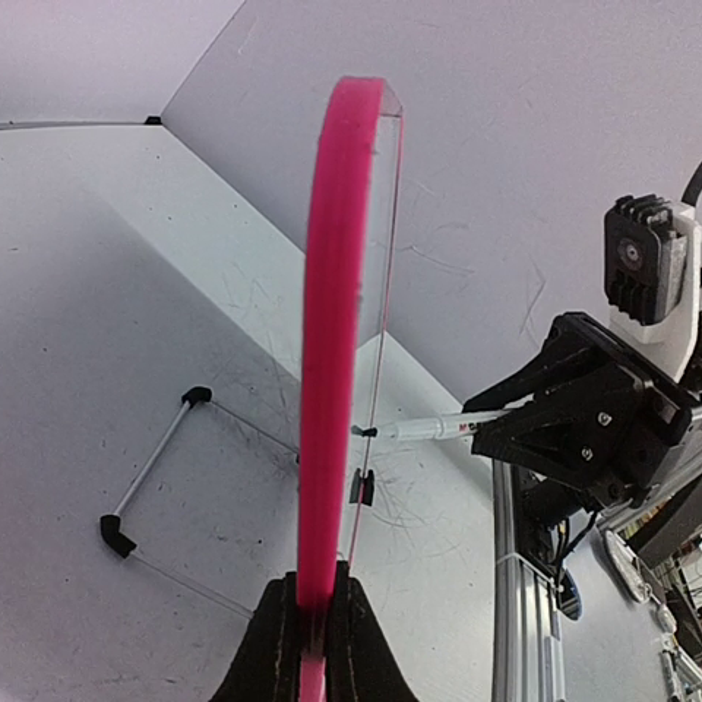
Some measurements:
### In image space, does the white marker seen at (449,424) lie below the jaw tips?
no

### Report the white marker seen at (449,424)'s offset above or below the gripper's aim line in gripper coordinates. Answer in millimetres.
32 down

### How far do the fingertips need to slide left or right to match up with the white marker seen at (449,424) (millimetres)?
55 to the right

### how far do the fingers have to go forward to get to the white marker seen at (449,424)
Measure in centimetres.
10.6

